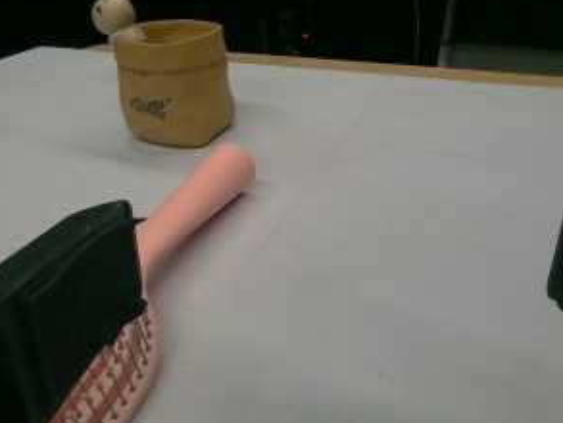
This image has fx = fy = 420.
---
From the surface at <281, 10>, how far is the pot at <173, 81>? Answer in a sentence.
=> Taking depth into account, the surface at <281, 10> and the pot at <173, 81> are 1830 millimeters apart.
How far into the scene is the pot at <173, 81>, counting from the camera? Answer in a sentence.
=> Judging by eye, the pot at <173, 81> is 283 millimeters from the camera.
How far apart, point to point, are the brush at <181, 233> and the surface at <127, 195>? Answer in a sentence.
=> Between the brush at <181, 233> and the surface at <127, 195>, the distance is 79 millimeters.
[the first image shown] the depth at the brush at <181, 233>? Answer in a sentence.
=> Judging by eye, the brush at <181, 233> is 209 millimeters from the camera.
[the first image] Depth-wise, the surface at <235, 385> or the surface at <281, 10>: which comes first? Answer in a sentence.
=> Of the surface at <235, 385> and the surface at <281, 10>, the lower depth value goes to the surface at <235, 385>.
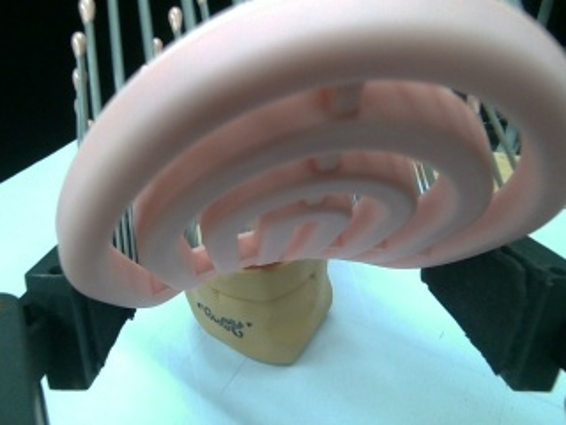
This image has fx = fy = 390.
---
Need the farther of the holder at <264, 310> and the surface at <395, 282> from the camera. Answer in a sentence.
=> Of the holder at <264, 310> and the surface at <395, 282>, the more remote from the camera is the surface at <395, 282>.
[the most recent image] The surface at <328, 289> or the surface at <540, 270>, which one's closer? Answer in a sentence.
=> From the camera's viewpoint, the closer of the surface at <540, 270> and the surface at <328, 289> is the surface at <540, 270>.
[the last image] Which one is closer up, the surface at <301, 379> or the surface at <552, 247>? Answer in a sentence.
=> Of the surface at <301, 379> and the surface at <552, 247>, the camera is closer to the surface at <301, 379>.
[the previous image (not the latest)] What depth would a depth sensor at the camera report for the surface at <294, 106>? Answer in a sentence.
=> The image puts the surface at <294, 106> at a depth of 365 millimeters.
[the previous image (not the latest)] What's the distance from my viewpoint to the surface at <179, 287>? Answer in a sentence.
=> The distance from the camera to the surface at <179, 287> is 199 millimeters.
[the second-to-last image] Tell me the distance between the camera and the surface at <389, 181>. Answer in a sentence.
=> The z-distance from the camera to the surface at <389, 181> is 255 millimeters.
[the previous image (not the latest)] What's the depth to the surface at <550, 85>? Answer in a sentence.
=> The distance between the lens and the surface at <550, 85> is 365 millimeters.
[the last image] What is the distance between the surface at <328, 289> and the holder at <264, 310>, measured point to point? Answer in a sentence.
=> Between the surface at <328, 289> and the holder at <264, 310>, the distance is 47 millimeters.
